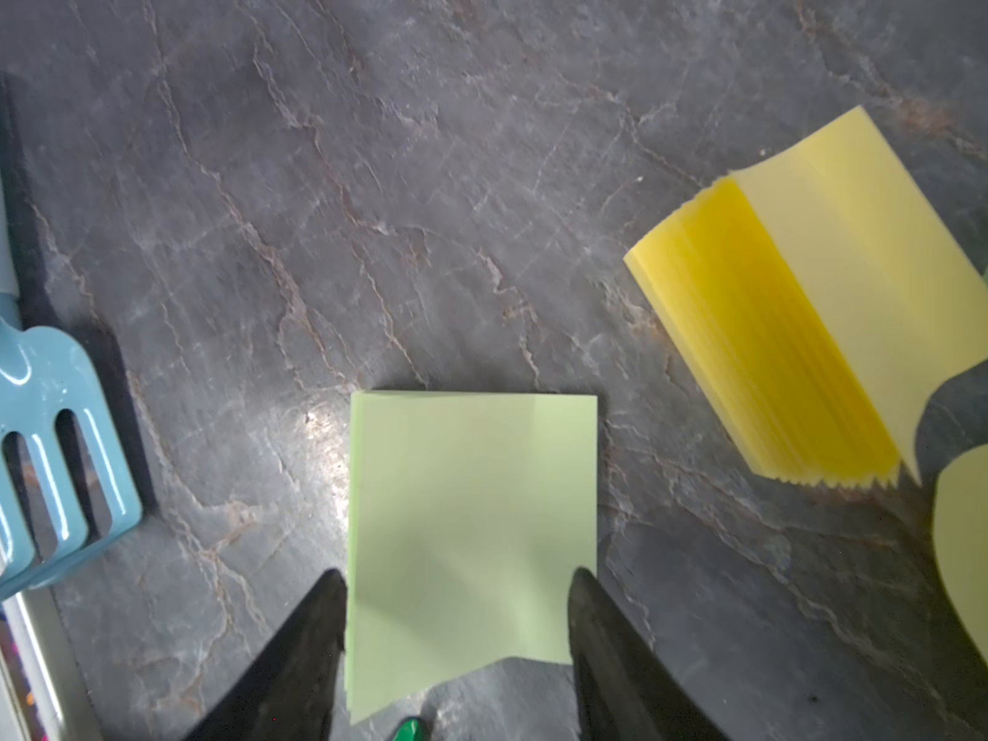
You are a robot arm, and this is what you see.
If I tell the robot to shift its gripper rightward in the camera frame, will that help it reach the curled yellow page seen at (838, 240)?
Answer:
yes
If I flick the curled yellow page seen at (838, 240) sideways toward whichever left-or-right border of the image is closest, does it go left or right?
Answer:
right
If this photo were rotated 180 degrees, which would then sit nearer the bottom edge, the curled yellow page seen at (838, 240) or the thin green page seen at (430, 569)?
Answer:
the curled yellow page
